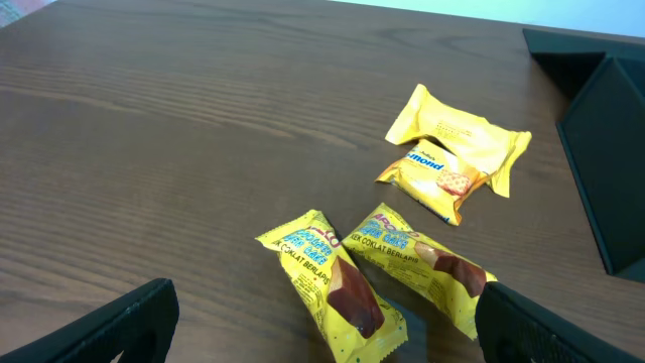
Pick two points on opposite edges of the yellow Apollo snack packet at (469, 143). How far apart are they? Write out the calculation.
Real size ≈ 10.9 cm
Edge pixels: (400, 113), (513, 163)
Size in the image = sqrt((513 - 400)^2 + (163 - 113)^2) = 124 px
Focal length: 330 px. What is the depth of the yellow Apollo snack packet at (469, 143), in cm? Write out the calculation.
Distance from the camera = focal length * real size / size in the image = 330 * 10.9 / 124 = 29.0 cm
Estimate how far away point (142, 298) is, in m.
0.079
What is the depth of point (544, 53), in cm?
42.5
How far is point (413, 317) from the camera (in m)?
0.212
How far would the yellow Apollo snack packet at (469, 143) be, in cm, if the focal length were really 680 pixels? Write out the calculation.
Distance from the camera = focal length * real size / size in the image = 680 * 10.9 / 124 = 59.8 cm
